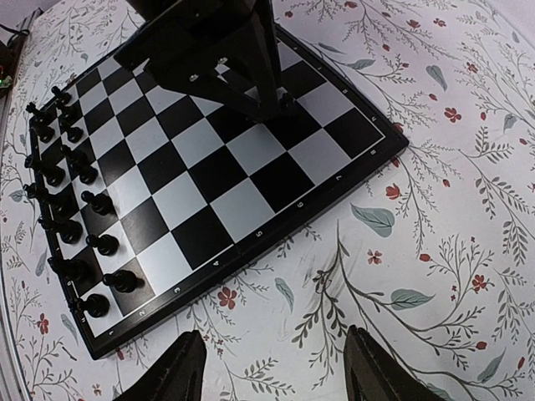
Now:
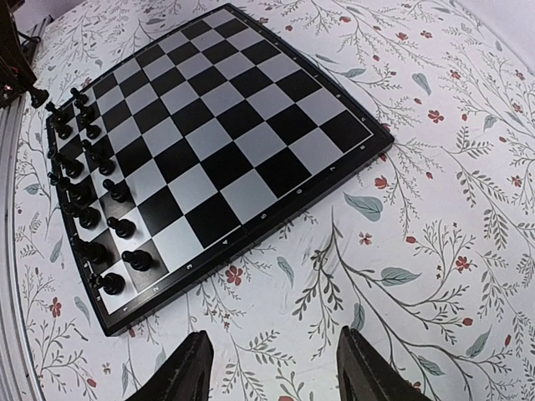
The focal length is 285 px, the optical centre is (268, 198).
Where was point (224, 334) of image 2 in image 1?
[217, 361]
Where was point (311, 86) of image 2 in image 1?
[314, 80]
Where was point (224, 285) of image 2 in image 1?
[216, 308]
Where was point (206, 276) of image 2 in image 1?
[197, 298]
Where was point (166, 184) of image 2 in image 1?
[151, 195]
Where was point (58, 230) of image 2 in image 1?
[42, 241]
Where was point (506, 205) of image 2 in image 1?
[526, 215]
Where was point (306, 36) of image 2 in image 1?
[308, 23]
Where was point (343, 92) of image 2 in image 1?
[350, 86]
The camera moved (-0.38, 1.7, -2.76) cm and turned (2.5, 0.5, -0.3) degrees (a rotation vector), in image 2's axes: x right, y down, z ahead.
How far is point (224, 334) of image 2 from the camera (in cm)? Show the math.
Same point in image 1: (217, 361)
Lens distortion: too large to triangulate
Depth by eye ≈ 19.1 cm
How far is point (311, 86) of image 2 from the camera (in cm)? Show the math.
Same point in image 1: (314, 80)
Lens distortion: too large to triangulate
Depth by eye ≈ 24.2 cm
